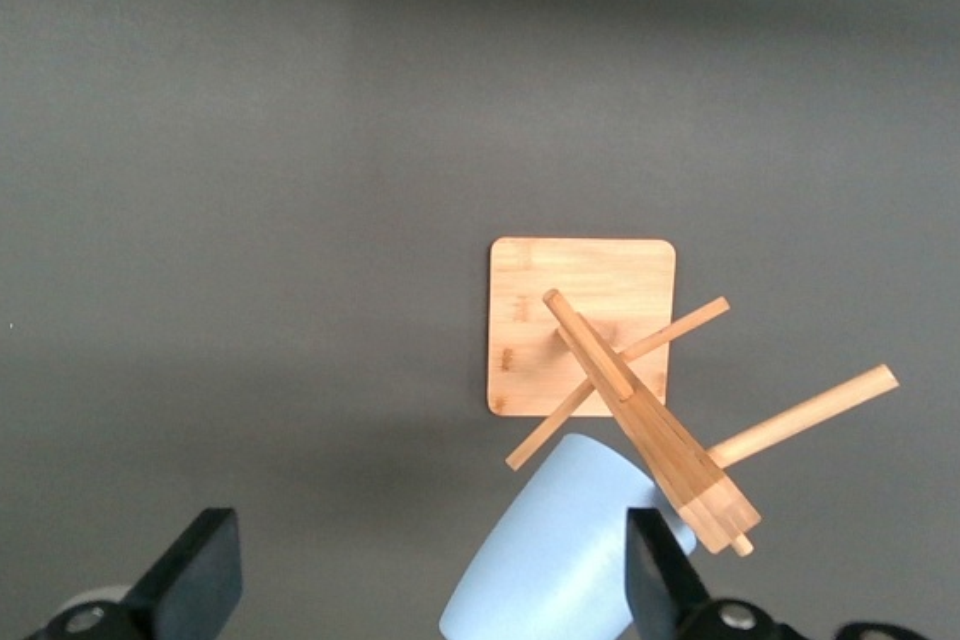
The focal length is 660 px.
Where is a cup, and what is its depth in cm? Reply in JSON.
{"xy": [552, 586], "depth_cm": 27.1}
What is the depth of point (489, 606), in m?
0.277
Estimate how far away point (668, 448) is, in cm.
30.0
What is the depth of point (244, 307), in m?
0.585
